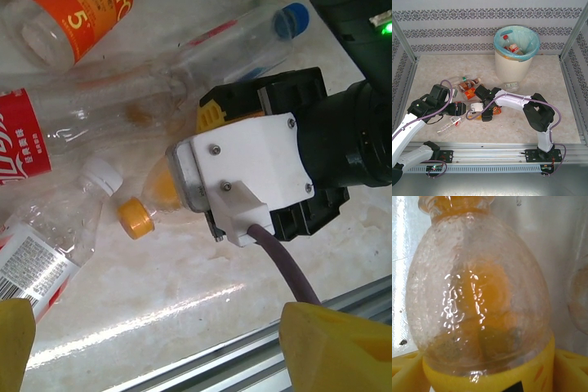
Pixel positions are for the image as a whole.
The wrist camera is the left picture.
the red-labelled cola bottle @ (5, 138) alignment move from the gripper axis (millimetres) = left 97; up 17
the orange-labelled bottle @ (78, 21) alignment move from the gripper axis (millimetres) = left 56; up 85
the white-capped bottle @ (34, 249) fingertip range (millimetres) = 135
